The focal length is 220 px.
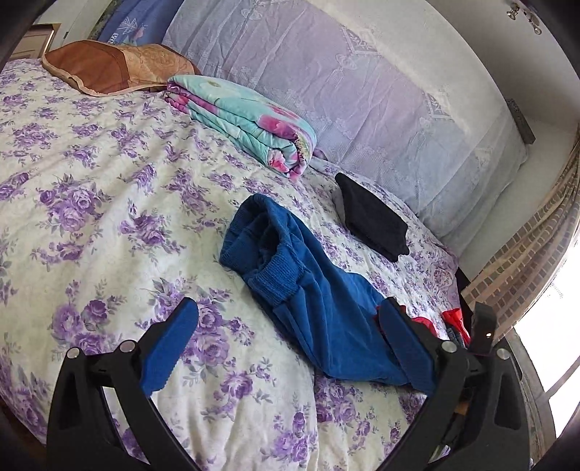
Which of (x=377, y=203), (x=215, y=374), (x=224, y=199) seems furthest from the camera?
(x=377, y=203)

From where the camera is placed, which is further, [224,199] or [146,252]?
[224,199]

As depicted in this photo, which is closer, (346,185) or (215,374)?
(215,374)

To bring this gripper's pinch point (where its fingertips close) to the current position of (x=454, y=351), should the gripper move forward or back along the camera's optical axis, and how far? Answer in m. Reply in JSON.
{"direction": "back", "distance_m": 0.073}

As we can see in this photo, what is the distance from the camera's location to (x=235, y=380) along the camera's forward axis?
0.120 metres

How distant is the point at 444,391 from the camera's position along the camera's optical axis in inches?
1.65

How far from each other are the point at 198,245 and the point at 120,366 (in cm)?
15.1

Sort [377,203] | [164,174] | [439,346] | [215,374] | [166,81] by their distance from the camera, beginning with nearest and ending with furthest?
[439,346], [215,374], [164,174], [166,81], [377,203]

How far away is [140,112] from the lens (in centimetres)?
29.7

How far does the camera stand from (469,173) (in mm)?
803

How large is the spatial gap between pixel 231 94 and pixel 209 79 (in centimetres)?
10.0

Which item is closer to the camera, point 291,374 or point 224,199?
point 291,374

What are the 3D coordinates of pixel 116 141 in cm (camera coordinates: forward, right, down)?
(20.7, -22.3, -12.6)

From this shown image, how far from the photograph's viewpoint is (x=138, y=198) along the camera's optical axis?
0.175 m

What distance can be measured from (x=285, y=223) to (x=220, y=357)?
0.448 feet

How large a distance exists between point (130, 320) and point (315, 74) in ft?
3.081

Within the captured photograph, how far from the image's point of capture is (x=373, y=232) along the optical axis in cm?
57.1

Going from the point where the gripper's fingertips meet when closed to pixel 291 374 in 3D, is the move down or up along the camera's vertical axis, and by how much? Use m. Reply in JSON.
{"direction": "down", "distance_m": 0.071}

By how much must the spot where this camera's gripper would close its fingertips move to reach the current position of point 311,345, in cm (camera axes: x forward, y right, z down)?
(3.9, 2.0, 5.4)

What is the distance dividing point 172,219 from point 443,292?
3.553 feet

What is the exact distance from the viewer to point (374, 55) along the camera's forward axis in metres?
0.637

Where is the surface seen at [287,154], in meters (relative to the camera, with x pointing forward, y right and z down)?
(0.505, -0.002, -0.199)

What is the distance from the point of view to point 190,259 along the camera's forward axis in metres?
0.175

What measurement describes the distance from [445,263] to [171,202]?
3.777 feet

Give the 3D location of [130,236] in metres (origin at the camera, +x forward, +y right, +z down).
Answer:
(0.143, -0.123, -0.001)

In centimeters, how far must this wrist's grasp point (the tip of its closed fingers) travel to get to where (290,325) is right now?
5.9

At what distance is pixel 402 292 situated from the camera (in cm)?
51.1
